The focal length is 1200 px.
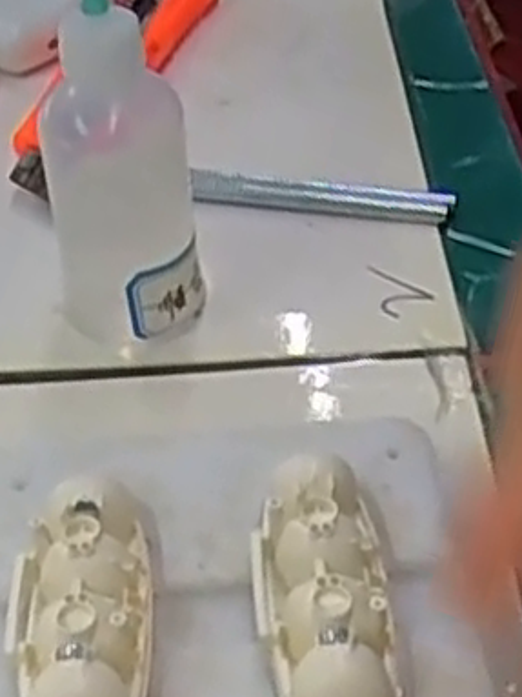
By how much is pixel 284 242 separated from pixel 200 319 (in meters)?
0.042

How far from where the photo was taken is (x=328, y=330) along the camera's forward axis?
0.327 metres

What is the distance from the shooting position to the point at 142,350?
0.322m

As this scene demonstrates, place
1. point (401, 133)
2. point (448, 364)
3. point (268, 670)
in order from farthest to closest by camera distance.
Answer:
point (401, 133) > point (448, 364) > point (268, 670)

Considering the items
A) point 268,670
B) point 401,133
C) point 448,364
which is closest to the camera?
point 268,670

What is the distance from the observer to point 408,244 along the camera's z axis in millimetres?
354

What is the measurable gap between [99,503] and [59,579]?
0.061 ft

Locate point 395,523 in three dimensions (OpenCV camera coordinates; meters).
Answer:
(0.028, 0.036, 0.252)

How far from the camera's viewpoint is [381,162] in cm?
40.0

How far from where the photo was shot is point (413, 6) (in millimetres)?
465

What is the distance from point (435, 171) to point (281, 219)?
0.057m

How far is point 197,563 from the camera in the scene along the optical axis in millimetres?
245

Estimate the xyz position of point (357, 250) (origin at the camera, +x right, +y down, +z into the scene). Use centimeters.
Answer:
(2.9, -2.9, 35.4)

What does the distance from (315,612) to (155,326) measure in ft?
0.409

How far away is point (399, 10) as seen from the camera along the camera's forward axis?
0.466 m

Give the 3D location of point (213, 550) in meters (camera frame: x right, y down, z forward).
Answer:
(-0.010, 0.041, 0.247)

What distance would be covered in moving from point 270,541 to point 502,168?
18.2 cm

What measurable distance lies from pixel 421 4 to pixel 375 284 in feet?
0.564

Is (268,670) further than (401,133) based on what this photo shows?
No

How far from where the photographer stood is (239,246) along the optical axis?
35.5 centimetres

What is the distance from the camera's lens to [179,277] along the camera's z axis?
320 millimetres
